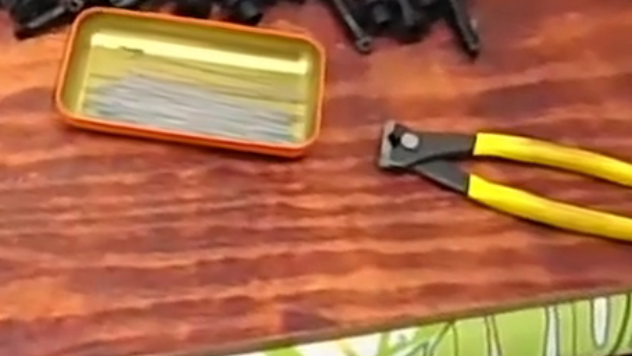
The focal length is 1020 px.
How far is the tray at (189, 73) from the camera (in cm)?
57.1
